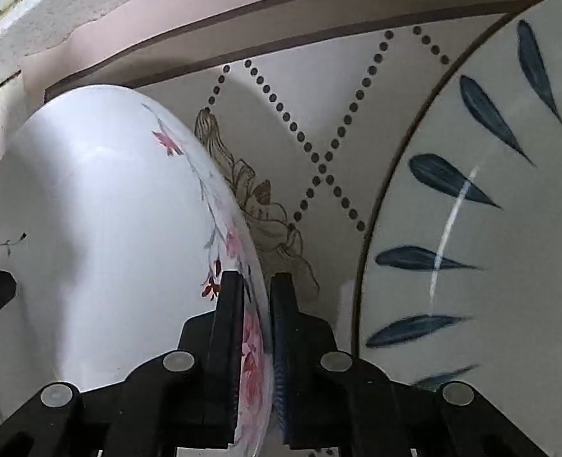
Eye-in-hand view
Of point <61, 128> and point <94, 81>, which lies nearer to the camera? Comparing point <61, 128> with point <94, 81>, the nearer to the camera is point <61, 128>.
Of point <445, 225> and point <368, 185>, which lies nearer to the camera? Comparing point <445, 225> with point <368, 185>, the nearer to the camera is point <445, 225>.
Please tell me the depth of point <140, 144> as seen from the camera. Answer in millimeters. Looking through the camera, point <140, 144> is about 149 mm away.
